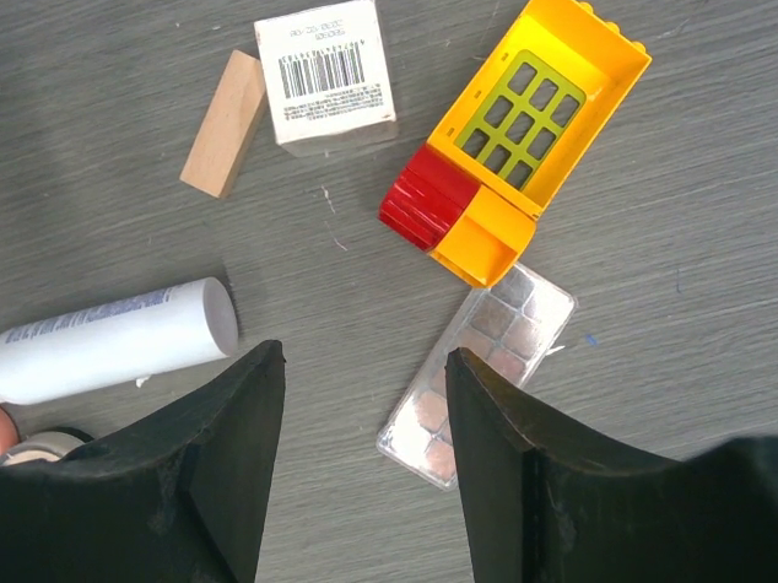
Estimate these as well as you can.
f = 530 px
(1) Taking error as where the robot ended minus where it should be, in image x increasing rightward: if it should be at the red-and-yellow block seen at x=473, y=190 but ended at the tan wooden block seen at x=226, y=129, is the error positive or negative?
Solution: Negative.
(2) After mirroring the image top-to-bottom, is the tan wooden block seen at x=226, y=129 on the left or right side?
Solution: Left.
